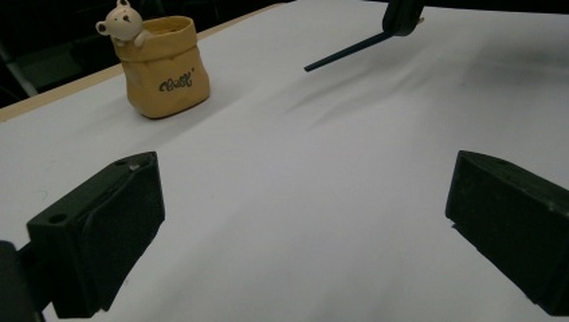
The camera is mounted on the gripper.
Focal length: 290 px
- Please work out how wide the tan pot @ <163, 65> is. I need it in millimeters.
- 70 millimeters
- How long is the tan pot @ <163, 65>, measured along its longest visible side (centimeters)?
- 10.1 centimeters
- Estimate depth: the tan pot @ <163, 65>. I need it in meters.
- 0.265 meters
